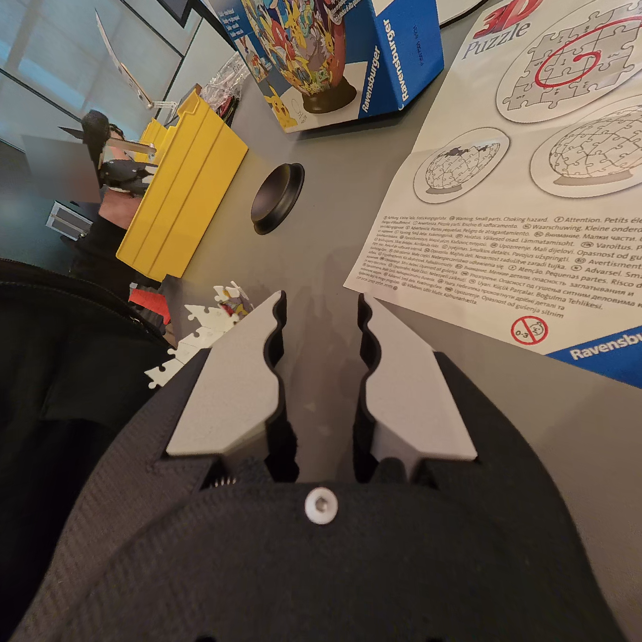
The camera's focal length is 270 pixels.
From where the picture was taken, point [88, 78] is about 345.4 cm away.
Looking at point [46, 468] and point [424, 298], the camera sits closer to point [424, 298].
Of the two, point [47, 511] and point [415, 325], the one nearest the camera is point [415, 325].
